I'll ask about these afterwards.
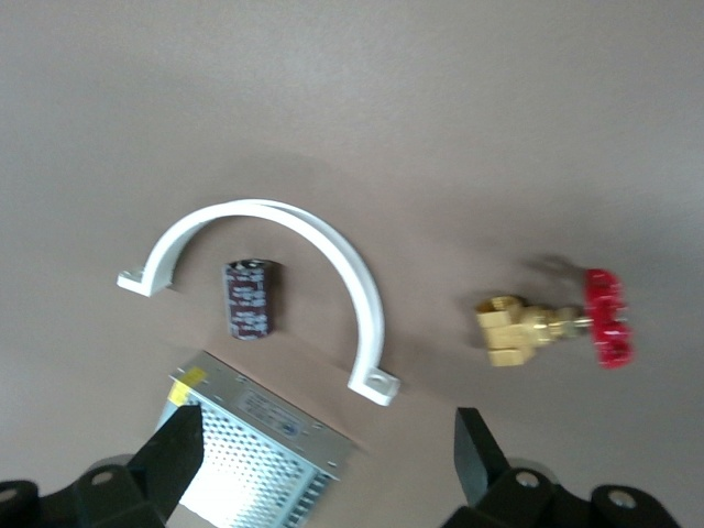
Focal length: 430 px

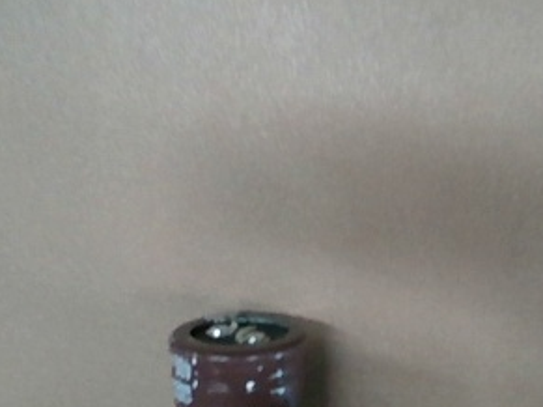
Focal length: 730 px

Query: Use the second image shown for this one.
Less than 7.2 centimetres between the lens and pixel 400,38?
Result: nope
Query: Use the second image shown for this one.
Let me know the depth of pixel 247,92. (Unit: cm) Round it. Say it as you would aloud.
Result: sixteen centimetres
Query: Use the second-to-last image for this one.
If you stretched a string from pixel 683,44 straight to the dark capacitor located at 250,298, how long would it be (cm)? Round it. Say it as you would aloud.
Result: twenty-six centimetres
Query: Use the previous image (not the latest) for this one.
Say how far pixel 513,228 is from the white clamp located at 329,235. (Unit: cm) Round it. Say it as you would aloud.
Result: eleven centimetres
